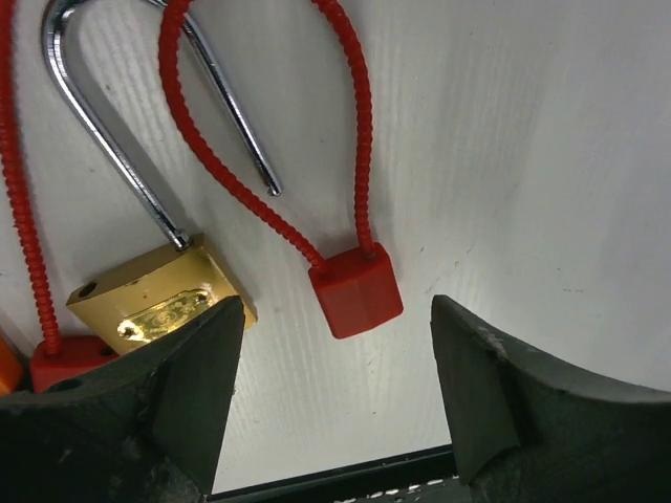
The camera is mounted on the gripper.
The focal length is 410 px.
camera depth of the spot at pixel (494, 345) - 9.6 cm.
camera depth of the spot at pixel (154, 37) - 11.9 cm.
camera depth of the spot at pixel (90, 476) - 5.9 cm.
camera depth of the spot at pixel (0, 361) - 16.1 cm.
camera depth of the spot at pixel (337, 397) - 23.1 cm.
